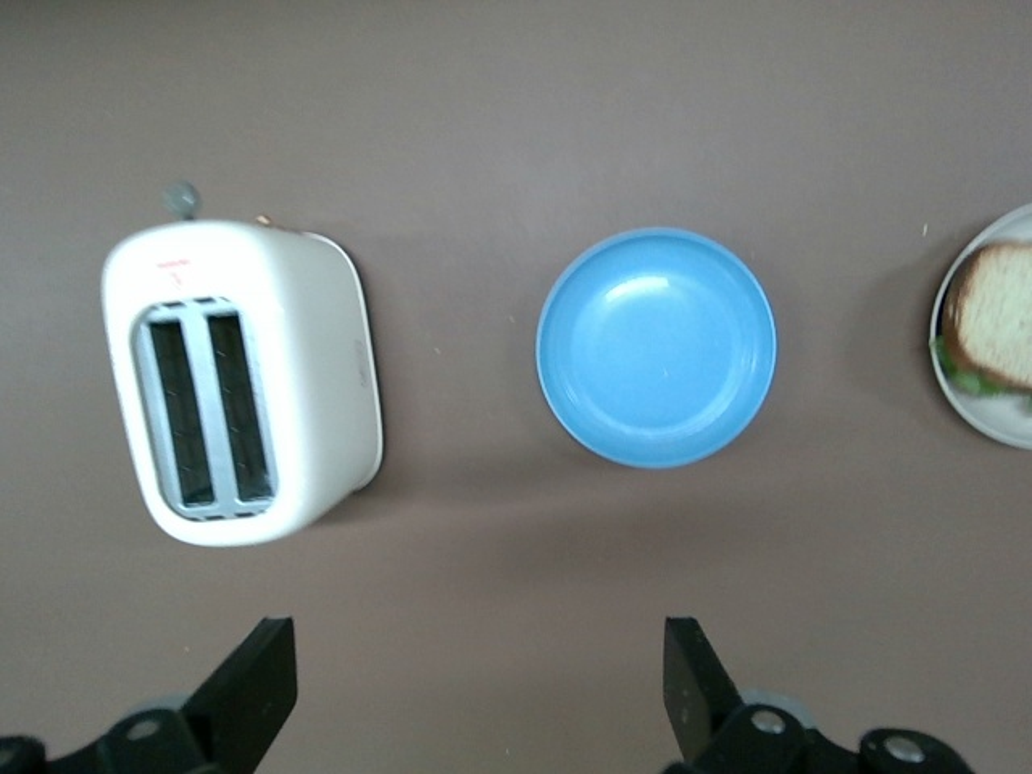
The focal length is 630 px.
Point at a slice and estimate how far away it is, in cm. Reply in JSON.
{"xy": [987, 307], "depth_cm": 48.2}
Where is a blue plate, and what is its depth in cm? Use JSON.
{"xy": [657, 339], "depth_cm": 53.8}
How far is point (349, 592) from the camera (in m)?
0.605
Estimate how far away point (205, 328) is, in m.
0.413
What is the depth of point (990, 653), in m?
0.558
